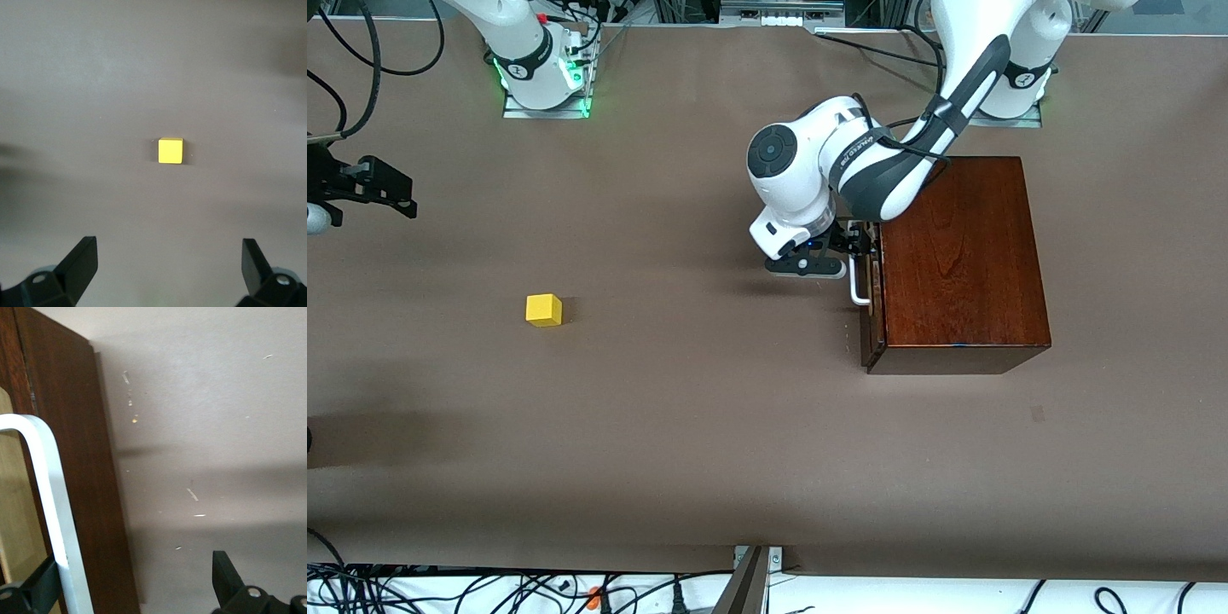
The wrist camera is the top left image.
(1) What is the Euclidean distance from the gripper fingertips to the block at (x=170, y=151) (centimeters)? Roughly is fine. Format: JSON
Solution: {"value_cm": 37}
